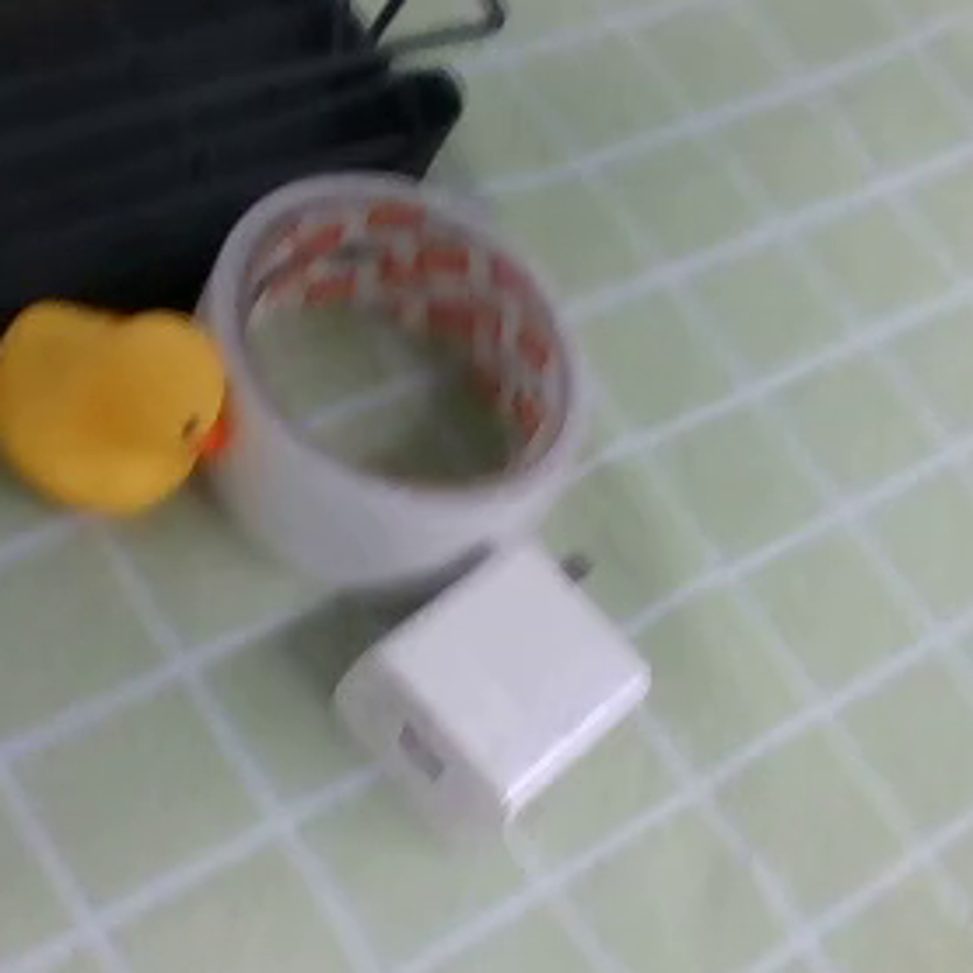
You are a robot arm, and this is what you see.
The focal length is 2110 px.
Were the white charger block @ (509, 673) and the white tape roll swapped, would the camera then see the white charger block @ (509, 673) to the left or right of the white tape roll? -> Left.
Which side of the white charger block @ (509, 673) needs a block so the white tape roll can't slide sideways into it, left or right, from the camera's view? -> Left.
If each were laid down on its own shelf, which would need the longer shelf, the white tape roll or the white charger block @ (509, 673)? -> The white tape roll.
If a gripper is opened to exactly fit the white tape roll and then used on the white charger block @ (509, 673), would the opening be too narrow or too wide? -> Too wide.
